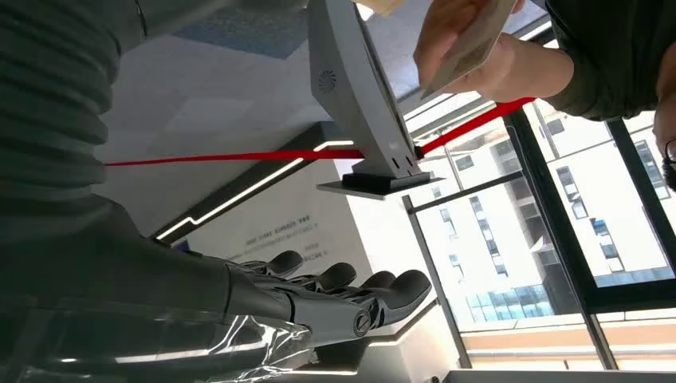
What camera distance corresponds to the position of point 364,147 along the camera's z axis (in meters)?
1.045

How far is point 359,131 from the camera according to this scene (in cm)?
105.1
